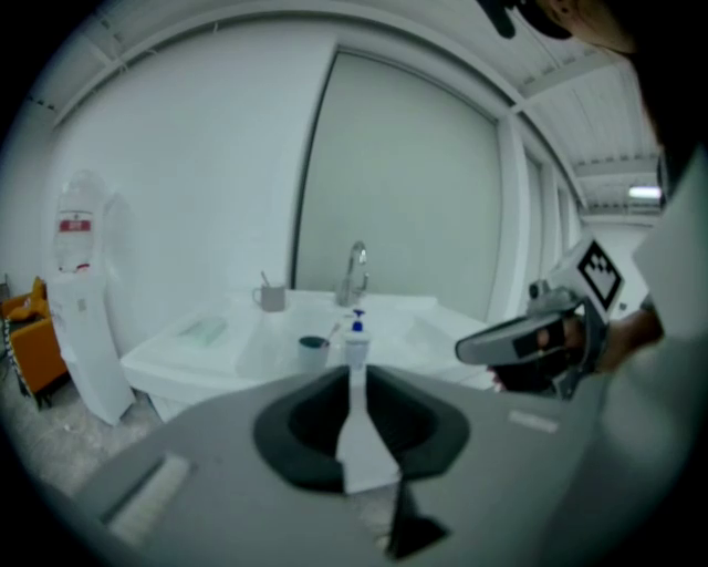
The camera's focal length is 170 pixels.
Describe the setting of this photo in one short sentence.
It is an indoor washing area with a white sink against a pale wall.
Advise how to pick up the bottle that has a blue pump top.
Grip it around the body and keep it upright, without pressing down on the pump.
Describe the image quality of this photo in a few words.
Slightly blurry, with fisheye distortion and dark corners.
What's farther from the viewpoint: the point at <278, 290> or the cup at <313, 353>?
point at <278, 290>
